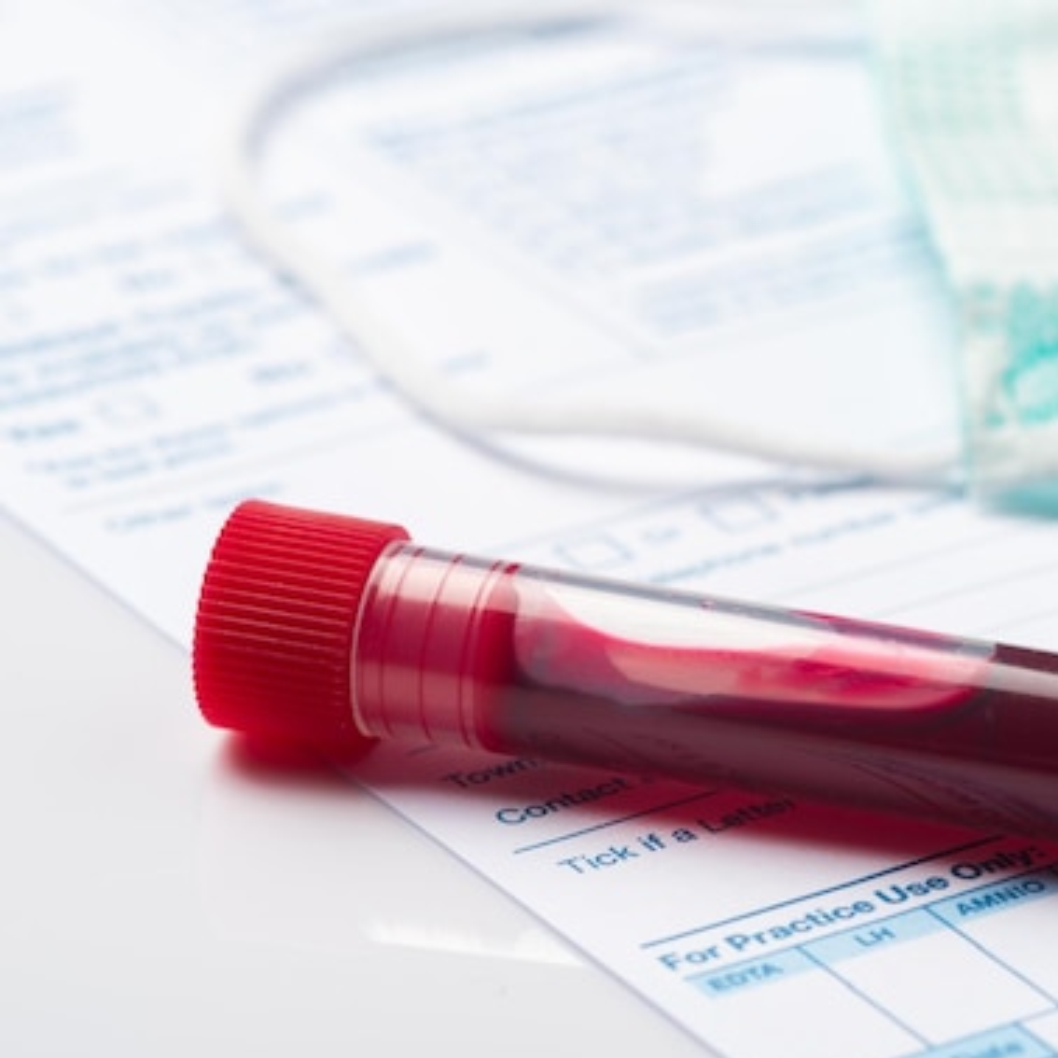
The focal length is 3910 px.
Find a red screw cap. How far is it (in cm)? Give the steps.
Location: (284, 622)
Edge pixels: (261, 734), (306, 510)
Span in the image = √((306 - 261)² + (734 - 510)²) = 228 px
True span ≈ 1.6 cm
Distance from the camera = focal length · true span / span in the image = 3910 · 1.6 / 228 = 27.4 cm
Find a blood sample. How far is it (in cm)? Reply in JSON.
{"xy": [855, 715], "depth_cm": 27.5}
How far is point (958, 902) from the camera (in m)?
0.27
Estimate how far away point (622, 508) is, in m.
0.32
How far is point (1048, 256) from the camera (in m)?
0.34
